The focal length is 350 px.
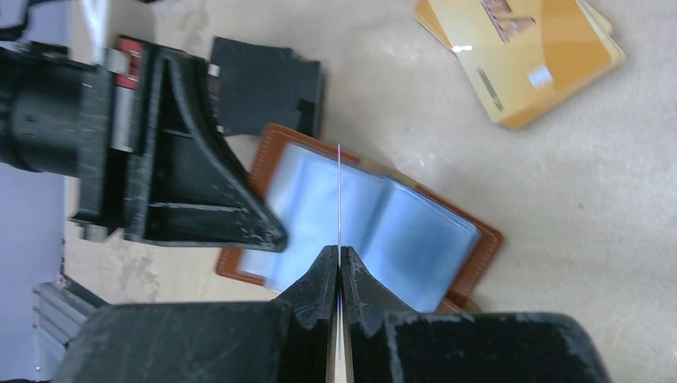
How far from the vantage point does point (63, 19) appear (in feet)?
1.754

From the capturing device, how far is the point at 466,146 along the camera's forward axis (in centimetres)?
19.7

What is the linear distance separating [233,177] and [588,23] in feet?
0.609

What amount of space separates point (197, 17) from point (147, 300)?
0.306 m

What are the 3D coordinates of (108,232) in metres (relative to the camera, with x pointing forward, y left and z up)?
(0.165, 0.114, -0.017)

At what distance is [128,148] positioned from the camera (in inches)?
6.27

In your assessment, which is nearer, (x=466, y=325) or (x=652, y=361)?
(x=466, y=325)

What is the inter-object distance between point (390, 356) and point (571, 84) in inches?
6.86

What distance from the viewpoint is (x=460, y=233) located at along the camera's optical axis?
7.14 inches

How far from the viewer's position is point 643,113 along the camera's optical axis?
6.09 inches

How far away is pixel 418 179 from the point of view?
0.696 feet

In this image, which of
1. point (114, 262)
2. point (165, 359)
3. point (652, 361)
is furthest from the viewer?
point (114, 262)

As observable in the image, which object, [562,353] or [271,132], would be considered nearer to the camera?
[562,353]

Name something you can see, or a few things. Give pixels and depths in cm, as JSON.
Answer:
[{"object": "card", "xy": [339, 195], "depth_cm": 20.5}]

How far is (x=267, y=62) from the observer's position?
0.849 feet

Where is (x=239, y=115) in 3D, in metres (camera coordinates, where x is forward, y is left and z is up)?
(0.276, 0.084, 0.065)

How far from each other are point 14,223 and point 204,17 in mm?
471

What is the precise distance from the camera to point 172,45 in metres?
0.346
